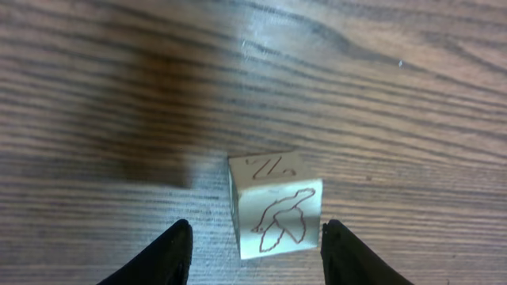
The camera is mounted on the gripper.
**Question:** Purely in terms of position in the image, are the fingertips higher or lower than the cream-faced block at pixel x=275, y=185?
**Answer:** In the image, the fingertips appear lower than the cream-faced block at pixel x=275, y=185.

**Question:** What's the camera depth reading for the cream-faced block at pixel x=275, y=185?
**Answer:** Looks like 87 millimeters.

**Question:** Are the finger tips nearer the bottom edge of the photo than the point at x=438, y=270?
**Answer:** No.

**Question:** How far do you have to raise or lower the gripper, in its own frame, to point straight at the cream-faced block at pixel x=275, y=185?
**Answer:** Nudge it 21 millimeters up.

